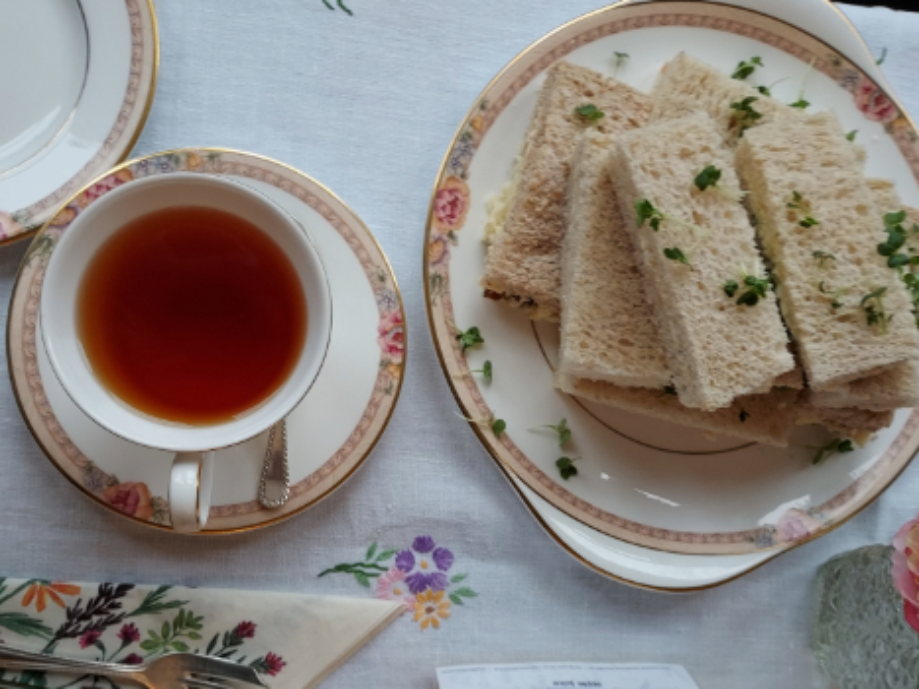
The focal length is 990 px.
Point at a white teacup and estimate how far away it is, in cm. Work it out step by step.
Pixel: (150, 426)
Opposite edges: (162, 178), (197, 528)
Size in pixels = sqrt((197 - 162)^2 + (528 - 178)^2) = 352 px
Real size ≈ 11.5 cm
Distance from the camera = focal length * real size / size in pixels = 990 * 11.5 / 352 = 32.3 cm
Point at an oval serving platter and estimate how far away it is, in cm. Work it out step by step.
Pixel: (638, 447)
Opposite edges: (644, 4), (691, 583)
Size in pixels = sqrt((691 - 644)^2 + (583 - 4)^2) = 581 px
Real size ≈ 23.4 cm
Distance from the camera = focal length * real size / size in pixels = 990 * 23.4 / 581 = 39.9 cm
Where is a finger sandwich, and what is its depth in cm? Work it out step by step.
Pixel: (701, 262)
Opposite edges: (658, 125), (740, 396)
Size in pixels = sqrt((740 - 658)^2 + (396 - 125)^2) = 283 px
Real size ≈ 10.7 cm
Distance from the camera = focal length * real size / size in pixels = 990 * 10.7 / 283 = 37.4 cm
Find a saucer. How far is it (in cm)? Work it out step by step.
Pixel: (311, 424)
Opposite edges: (32, 432), (398, 302)
Size in pixels = sqrt((398 - 32)^2 + (432 - 302)^2) = 388 px
Real size ≈ 14.7 cm
Distance from the camera = focal length * real size / size in pixels = 990 * 14.7 / 388 = 37.5 cm
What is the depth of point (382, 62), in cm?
40.3
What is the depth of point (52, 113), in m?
0.374
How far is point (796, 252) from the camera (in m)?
0.387
